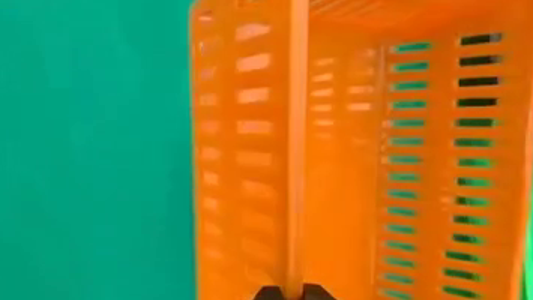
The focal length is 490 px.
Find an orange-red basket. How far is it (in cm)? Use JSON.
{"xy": [368, 48], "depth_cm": 18.5}
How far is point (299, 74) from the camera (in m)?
0.100
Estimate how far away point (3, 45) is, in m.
0.316
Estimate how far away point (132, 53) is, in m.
0.320
